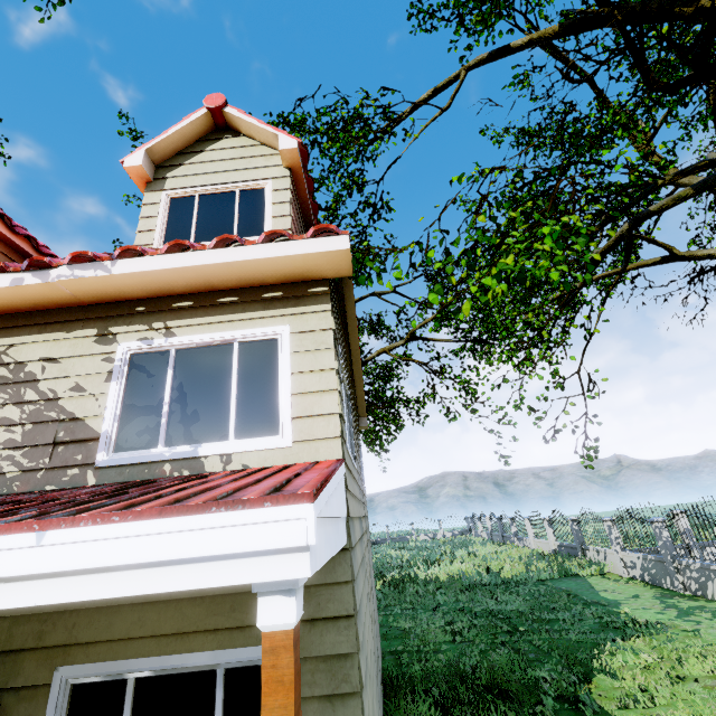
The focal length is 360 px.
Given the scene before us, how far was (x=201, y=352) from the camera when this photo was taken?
4.14 m

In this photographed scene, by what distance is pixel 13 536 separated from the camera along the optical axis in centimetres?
150

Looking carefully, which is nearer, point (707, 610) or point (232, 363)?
point (232, 363)

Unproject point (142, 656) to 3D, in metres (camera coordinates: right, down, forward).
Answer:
(-1.79, 2.47, 2.97)

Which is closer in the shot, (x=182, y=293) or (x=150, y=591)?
(x=150, y=591)

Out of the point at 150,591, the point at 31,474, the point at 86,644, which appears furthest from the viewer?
the point at 31,474

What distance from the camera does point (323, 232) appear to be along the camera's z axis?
4484 millimetres

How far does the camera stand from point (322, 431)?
12.0 feet

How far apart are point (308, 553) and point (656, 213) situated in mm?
10604

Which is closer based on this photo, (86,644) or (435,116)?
(86,644)

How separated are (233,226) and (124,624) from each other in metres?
4.48

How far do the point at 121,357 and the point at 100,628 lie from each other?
2590 mm

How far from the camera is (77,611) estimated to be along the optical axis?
313 cm

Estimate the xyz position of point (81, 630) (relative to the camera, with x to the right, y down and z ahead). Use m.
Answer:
(-2.37, 2.33, 3.06)

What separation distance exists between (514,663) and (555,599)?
20.0 feet

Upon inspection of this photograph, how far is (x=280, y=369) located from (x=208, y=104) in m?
4.40

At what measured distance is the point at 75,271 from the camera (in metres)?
4.02

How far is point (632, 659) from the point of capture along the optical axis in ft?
25.6

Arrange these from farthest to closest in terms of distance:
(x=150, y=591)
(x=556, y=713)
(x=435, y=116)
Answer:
(x=435, y=116)
(x=556, y=713)
(x=150, y=591)

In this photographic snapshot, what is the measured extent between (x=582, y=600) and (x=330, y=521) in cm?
1507

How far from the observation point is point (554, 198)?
6609 millimetres

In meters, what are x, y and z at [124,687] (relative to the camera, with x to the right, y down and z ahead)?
(-1.91, 2.70, 2.94)

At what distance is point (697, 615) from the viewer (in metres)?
10.0
